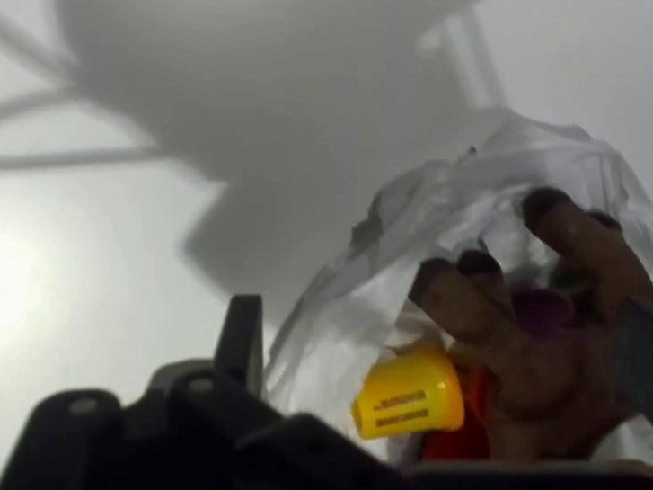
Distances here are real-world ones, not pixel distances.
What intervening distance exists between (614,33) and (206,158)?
0.27 metres

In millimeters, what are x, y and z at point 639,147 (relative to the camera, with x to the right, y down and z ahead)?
(204, -64, 433)

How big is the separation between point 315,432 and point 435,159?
0.31 meters

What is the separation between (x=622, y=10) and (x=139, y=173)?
0.31 metres

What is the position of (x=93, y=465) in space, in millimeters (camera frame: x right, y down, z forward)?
(-34, 32, 95)

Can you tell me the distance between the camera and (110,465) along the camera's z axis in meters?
0.10

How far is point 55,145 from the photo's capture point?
323 mm

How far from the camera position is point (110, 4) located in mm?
321

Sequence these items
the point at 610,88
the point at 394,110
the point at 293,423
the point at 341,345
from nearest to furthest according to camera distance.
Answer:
the point at 293,423, the point at 341,345, the point at 394,110, the point at 610,88

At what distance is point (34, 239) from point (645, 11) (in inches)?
15.30

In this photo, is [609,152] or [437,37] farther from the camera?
[437,37]

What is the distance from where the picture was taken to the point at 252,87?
34.9cm

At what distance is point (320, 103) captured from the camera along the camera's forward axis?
362 millimetres

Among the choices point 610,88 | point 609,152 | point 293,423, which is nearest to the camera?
point 293,423

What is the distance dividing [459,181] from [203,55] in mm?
146

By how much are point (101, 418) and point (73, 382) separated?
0.26 metres

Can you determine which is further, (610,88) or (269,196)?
(610,88)

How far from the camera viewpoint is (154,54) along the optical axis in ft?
1.09

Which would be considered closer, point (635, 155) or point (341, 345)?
point (341, 345)

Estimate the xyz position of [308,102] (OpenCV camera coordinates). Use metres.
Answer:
(-0.010, -0.078, 0.360)

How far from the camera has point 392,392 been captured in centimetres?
33.3

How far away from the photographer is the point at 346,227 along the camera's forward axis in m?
0.38

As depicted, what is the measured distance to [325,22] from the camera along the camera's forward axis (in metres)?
0.36
